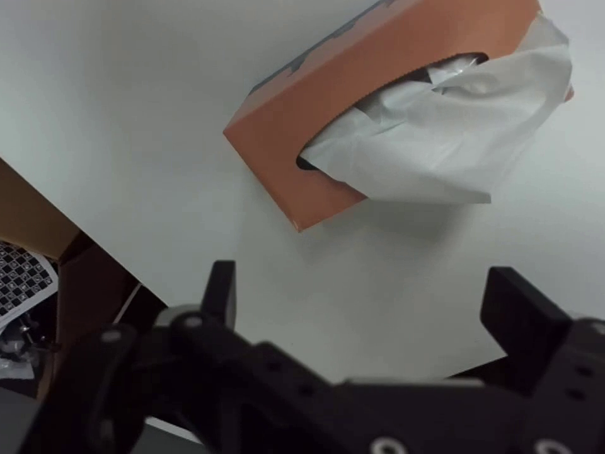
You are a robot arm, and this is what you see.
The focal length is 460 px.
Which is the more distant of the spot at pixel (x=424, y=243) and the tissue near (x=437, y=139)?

The spot at pixel (x=424, y=243)

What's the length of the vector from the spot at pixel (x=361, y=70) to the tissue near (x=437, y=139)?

Around 8.0 centimeters

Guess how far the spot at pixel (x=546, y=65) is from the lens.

Around 25.8 centimeters

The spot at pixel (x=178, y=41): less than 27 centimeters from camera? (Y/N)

N

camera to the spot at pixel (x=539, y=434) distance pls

Around 7.4 centimeters

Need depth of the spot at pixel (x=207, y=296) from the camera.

Around 13.1 centimeters

